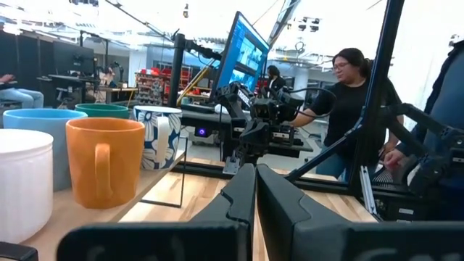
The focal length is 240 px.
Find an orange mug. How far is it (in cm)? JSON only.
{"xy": [104, 138], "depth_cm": 24.9}
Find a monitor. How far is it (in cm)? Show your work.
Location: (73, 56)
Edges: (72, 70), (74, 45)
Size in pixels = √((74 − 72)² + (70 − 45)²) = 25 px
Actual size ≈ 40.9 cm
Distance = focal length × actual size ÷ size in pixels = 240 × 40.9 ÷ 25 = 392.6 cm
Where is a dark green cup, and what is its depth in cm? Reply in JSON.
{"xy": [97, 109], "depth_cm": 37.5}
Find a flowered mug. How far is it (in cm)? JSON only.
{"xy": [160, 118], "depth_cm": 37.8}
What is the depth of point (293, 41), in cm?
412.6
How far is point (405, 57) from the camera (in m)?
2.83
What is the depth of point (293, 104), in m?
0.57
